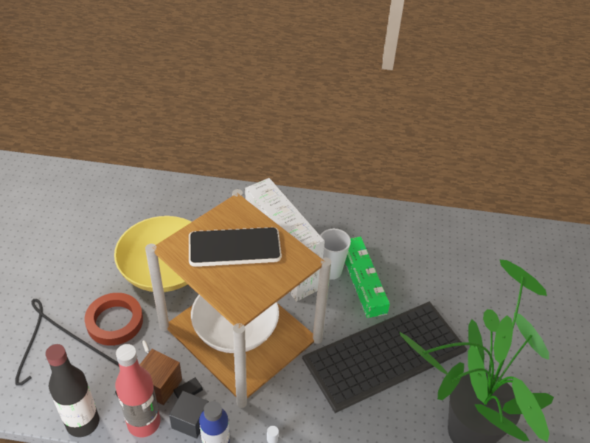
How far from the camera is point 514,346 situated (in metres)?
1.406

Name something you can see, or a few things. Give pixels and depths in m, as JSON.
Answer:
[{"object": "cube", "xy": [162, 374], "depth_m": 1.264}, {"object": "keyboard", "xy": [380, 356], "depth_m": 1.360}, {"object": "bottle", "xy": [136, 394], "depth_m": 1.143}, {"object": "box", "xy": [366, 280], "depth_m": 1.461}]

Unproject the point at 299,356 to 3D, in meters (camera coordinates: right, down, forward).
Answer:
(0.008, 0.265, 1.371)

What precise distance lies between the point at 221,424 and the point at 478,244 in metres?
0.740

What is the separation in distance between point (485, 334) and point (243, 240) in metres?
0.550

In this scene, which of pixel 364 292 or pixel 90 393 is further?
pixel 364 292

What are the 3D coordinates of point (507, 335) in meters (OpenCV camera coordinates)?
(0.304, 0.163, 1.000)

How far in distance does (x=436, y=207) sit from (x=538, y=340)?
0.535 metres

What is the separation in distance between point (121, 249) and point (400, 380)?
2.090ft

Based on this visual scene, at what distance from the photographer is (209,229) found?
126.2cm

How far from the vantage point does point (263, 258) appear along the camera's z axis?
3.974 ft

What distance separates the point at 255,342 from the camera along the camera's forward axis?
136.6 cm

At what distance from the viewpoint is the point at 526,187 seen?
9.025 ft

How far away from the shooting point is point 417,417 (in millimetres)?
1293

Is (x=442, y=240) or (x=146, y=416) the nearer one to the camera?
(x=146, y=416)

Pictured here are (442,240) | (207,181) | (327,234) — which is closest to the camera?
(327,234)

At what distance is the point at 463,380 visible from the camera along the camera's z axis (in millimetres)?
1225

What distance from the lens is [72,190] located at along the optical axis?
1.660 meters
